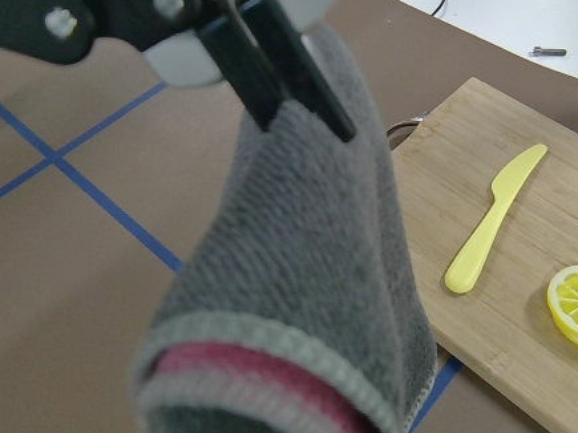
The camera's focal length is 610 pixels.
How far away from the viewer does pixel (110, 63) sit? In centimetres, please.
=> about 67.3 centimetres
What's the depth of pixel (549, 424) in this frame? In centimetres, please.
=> about 39.7 centimetres
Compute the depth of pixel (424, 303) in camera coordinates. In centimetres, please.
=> about 45.1 centimetres
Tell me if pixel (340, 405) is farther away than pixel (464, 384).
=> no
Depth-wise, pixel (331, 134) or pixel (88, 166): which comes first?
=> pixel (331, 134)
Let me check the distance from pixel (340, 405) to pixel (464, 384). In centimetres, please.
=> about 34.3 centimetres
